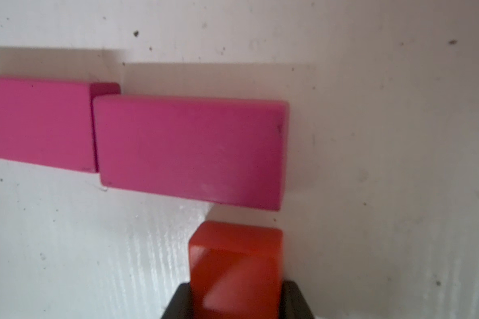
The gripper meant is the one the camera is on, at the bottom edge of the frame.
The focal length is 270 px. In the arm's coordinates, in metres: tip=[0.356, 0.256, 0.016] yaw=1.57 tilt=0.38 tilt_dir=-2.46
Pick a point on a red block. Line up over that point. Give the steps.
Red block: pixel (235, 265)
Where the gripper would land: (232, 302)
Gap right in the image ≈ 0.002 m
Gap up in the image ≈ 0.018 m
Image right, in the arm's axes = (cos(yaw), sin(yaw)) = (cos(1.57), sin(1.57)) = (0.001, 1.000)
Image up, in the arm's axes = (-sin(yaw), cos(yaw)) = (-1.000, 0.001)
Move = gap right × image right + gap up × image up = 0.002 × (0.001, 1.000) + 0.018 × (-1.000, 0.001) = (-0.018, 0.002) m
Goal = tip + move = (0.356, 0.256) + (-0.018, 0.002) = (0.338, 0.258) m
Length of the move = √((-0.018)² + 0.002²) = 0.018 m
Already lined up (within 0.02 m)? 0.018 < 0.02, so yes
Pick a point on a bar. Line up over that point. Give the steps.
Bar: pixel (189, 149)
Where the gripper would land: (232, 302)
Gap right in the image ≈ -0.013 m
Gap up in the image ≈ 0.052 m
Image right, in the arm's axes = (cos(yaw), sin(yaw)) = (cos(1.57), sin(1.57)) = (0.001, 1.000)
Image up, in the arm's axes = (-sin(yaw), cos(yaw)) = (-1.000, 0.001)
Move = gap right × image right + gap up × image up = -0.013 × (0.001, 1.000) + 0.052 × (-1.000, 0.001) = (-0.052, -0.013) m
Goal = tip + move = (0.356, 0.256) + (-0.052, -0.013) = (0.304, 0.243) m
Length of the move = √((-0.052)² + (-0.013)²) = 0.054 m
Already lined up (within 0.02 m)? 0.054 ≥ 0.02, so no
